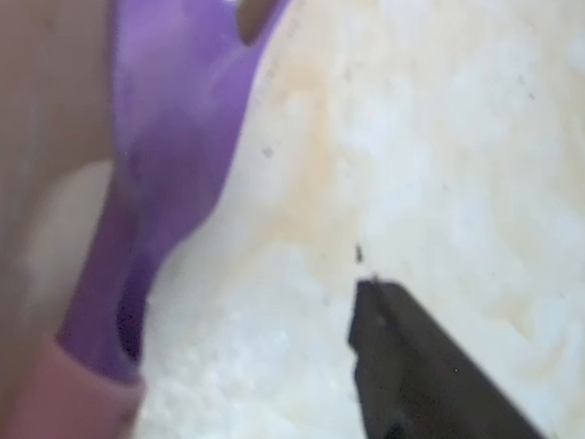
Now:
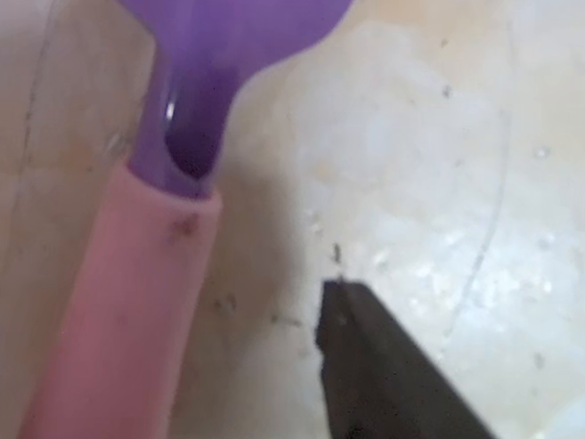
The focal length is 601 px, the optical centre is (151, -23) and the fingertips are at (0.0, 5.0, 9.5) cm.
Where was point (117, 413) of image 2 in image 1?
out of view
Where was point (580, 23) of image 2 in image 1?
[408, 231]
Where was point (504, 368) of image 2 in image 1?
out of view
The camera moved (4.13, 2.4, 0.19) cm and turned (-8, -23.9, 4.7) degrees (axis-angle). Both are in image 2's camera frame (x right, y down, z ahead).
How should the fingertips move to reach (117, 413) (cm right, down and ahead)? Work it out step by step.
Match in image 1: out of view, so can't triangulate
Estimated depth ≈ 8.1 cm
Right of the camera ≈ -0.5 cm
Down from the camera ≈ 5.5 cm
From the fingertips = (right, down, depth) - fingertips = (-0.5, 5.5, 8.1) - (0.0, 5.0, 9.5) = (-0.5, 0.5, -1.4) cm
Would the fingertips close on that exact spot? yes
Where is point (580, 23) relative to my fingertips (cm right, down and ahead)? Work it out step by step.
Match in image 1: (408, 231)
Lens distortion: small
Corrected for the turn = (408, 231) rotated by (8, 23.9, -4.7) degrees = (793, 165)
Disparity in x = 793 - 580 = 213 px
Pixels from centre = 793 - 151 = 642 px
Depth = (focal length * move right - pixels from centre * move ahead) / disparity = (601 * 4.13 - 642 * 0.19) / 213 = (2482.13 - 121.98) / 213 = 2360.15 / 213 = 11.1 cm
Right of the camera = (x - centre x) * depth / focal length = (580 - 151) * 11.1 / 601 = 7.9 cm
Down from the camera = (y - centre y) * depth / focal length = (23 - (-23)) * 11.1 / 601 = 0.8 cm
From the fingertips = (right, down, depth) - fingertips = (7.9, 0.8, 11.1) - (0.0, 5.0, 9.5) = (7.9, -4.2, 1.6) cm
Would the fingertips close on that exact spot? no
